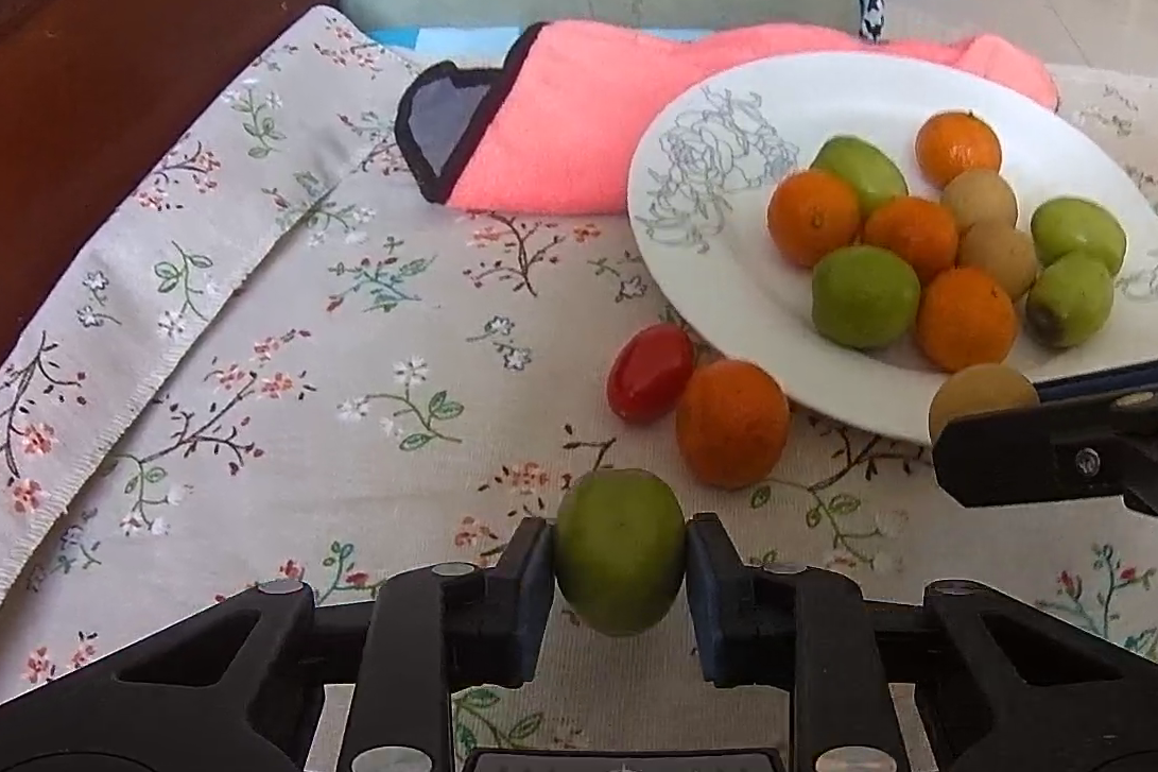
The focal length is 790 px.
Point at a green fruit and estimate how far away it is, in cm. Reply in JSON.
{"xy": [619, 550], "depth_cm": 13.1}
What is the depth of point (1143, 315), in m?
0.227
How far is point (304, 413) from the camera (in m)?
0.227
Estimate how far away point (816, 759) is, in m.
0.062
